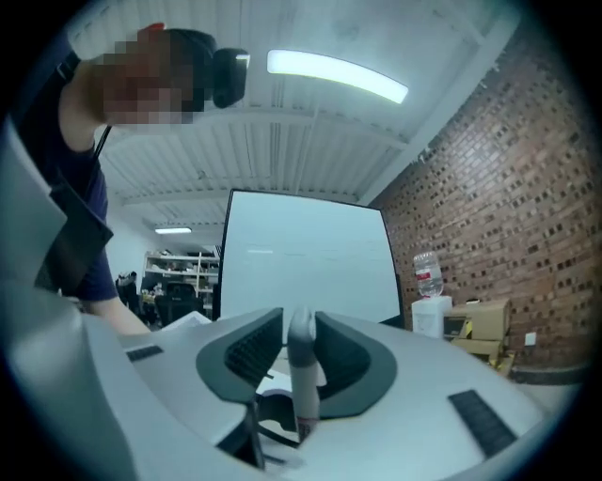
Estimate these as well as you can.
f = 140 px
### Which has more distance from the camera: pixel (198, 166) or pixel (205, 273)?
pixel (205, 273)

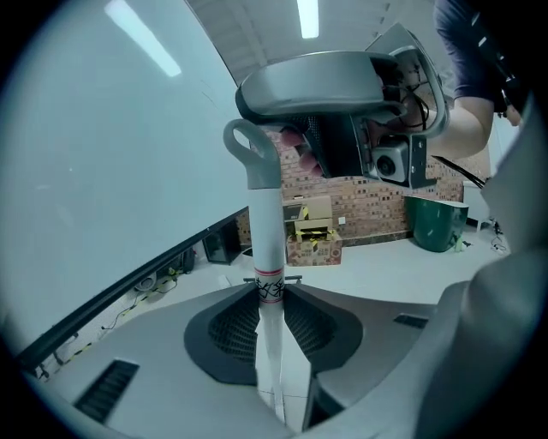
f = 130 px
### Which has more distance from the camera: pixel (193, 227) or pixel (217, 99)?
pixel (217, 99)

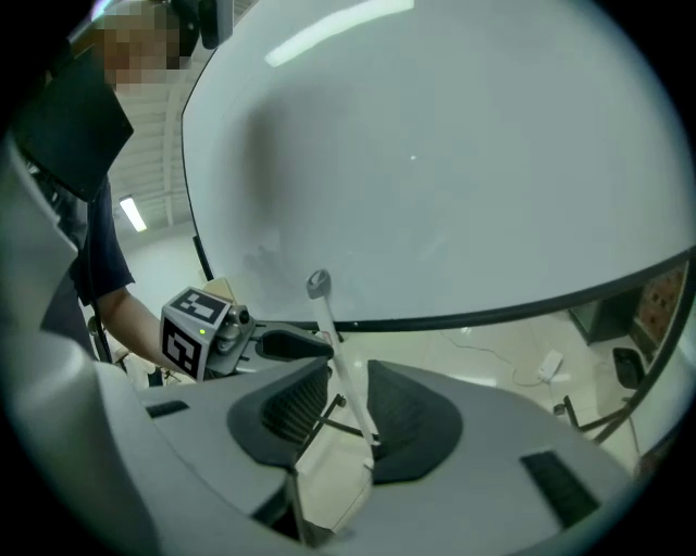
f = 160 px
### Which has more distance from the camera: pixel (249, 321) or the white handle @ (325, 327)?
the white handle @ (325, 327)

